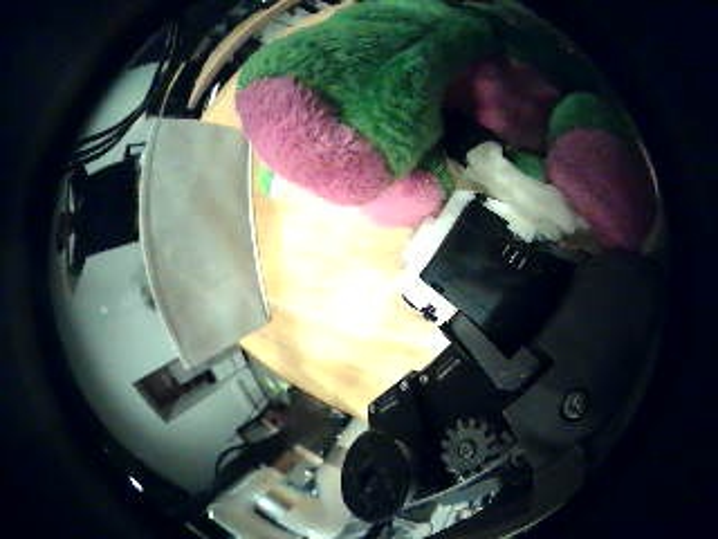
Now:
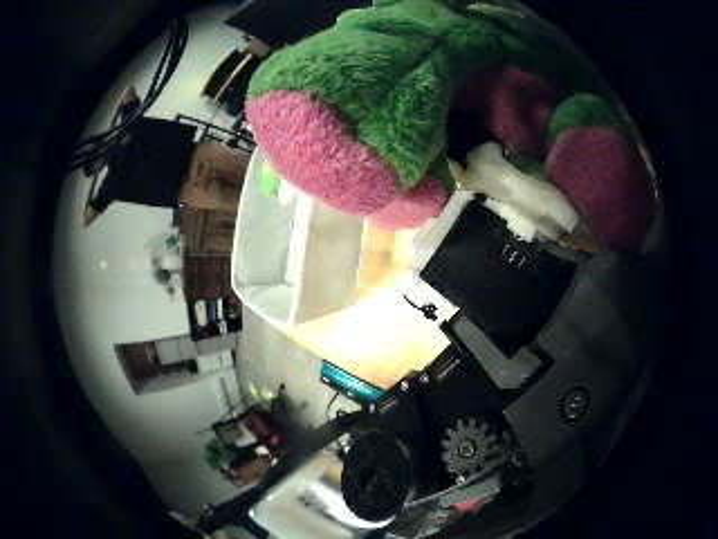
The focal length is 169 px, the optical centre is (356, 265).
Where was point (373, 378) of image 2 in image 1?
[320, 395]
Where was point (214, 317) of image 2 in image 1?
hidden
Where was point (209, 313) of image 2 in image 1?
hidden
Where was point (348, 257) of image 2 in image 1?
[232, 274]
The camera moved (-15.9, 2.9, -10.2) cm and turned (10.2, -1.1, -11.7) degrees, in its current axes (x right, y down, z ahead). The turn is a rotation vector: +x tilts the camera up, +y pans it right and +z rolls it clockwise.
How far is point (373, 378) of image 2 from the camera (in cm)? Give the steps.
In image 1: (320, 395)
Lens distortion: too large to triangulate
Estimated depth: about 33.4 cm
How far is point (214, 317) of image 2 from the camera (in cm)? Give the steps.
In image 1: hidden, so can't triangulate
Estimated depth: about 188.3 cm
